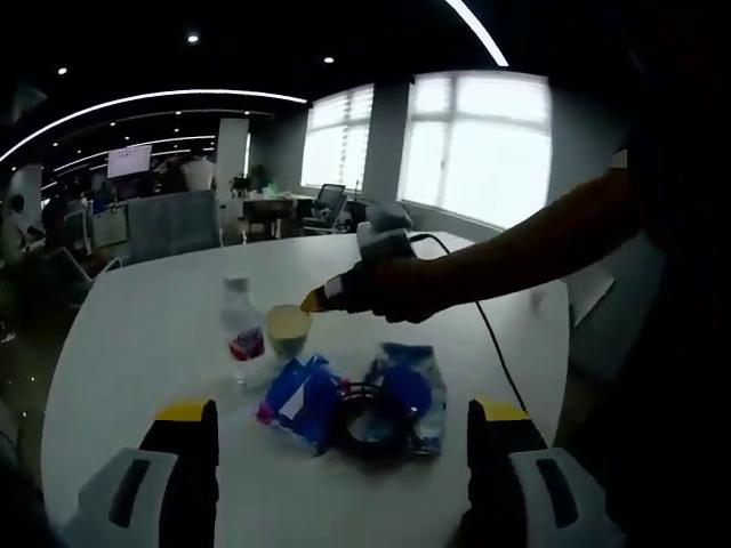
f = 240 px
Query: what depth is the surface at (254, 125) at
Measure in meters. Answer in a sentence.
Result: The distance from the camera to the surface at (254, 125) is 4.350 meters.
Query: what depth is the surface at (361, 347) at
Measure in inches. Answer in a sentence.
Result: From the lens, the surface at (361, 347) is about 17.6 inches away.
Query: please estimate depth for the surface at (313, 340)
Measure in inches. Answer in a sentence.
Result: From the viewpoint of this photo, the surface at (313, 340) is 17.9 inches away.
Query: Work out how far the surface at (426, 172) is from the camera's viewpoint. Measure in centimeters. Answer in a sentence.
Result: The surface at (426, 172) sits 233.7 centimeters from the camera.
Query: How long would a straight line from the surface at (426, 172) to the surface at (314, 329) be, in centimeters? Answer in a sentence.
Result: The surface at (426, 172) and the surface at (314, 329) sit about 244.1 centimeters from each other.
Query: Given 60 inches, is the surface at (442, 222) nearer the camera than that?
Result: No.
